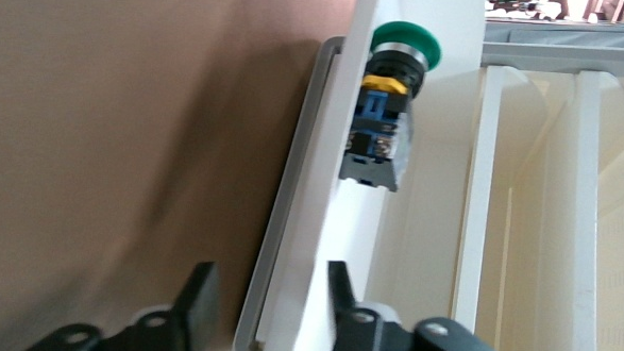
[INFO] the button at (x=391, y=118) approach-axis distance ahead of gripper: 1 inch
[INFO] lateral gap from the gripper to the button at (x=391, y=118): right by 2 inches
